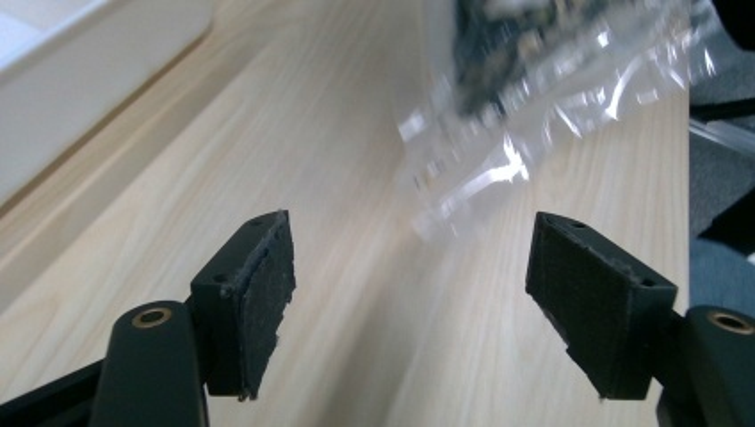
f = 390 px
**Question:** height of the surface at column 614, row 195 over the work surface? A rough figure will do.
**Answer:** 0 cm

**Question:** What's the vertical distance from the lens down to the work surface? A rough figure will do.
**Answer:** 15 cm

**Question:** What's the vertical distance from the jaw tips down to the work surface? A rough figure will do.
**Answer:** 5 cm

